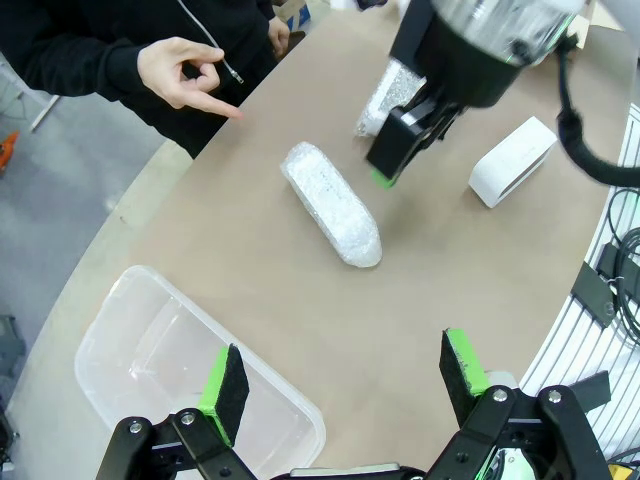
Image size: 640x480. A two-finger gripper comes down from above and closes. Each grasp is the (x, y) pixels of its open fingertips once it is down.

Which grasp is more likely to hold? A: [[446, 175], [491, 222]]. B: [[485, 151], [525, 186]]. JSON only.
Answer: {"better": "B", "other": "misses"}

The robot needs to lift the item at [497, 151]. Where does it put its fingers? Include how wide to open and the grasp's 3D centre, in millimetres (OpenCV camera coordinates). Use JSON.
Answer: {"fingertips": [[495, 143], [531, 180]], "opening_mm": 70, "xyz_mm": [261, -111, 428]}

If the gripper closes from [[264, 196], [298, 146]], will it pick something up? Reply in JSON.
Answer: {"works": false, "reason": "slips"}

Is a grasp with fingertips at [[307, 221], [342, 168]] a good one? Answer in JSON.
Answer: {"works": true}

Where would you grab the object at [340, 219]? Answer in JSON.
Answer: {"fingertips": [[307, 221], [356, 188]]}

